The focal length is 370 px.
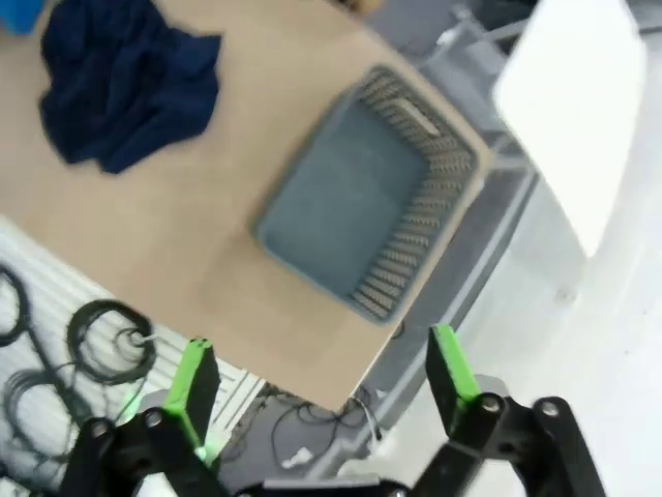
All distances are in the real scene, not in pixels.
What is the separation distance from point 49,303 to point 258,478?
1.517 metres

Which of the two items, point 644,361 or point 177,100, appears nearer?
point 177,100

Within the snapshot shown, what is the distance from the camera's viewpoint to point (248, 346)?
567 mm

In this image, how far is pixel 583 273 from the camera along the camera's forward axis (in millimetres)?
1407

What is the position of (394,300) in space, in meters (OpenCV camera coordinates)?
(0.091, 0.060, 0.525)

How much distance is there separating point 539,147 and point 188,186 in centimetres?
76.8

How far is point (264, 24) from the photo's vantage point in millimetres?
500

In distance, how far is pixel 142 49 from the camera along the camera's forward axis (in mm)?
389

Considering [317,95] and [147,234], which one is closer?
[147,234]

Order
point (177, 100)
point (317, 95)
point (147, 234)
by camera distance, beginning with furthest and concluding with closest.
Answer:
point (317, 95) → point (147, 234) → point (177, 100)

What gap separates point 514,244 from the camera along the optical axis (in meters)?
1.868

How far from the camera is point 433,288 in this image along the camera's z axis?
1.838 m

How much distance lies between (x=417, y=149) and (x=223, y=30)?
37.5cm

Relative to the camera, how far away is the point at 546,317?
1463 millimetres

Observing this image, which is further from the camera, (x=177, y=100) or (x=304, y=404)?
(x=304, y=404)

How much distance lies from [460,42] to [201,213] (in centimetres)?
177.0

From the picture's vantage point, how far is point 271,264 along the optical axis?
563mm

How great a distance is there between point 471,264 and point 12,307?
1.942 m

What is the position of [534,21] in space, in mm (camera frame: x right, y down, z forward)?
(526, -611, 723)

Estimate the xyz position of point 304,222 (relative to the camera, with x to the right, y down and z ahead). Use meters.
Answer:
(-0.039, -0.056, 0.571)

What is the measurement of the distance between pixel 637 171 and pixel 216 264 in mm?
1954

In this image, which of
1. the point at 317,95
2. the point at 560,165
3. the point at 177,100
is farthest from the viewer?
the point at 560,165

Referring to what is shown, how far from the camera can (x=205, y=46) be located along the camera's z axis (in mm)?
445
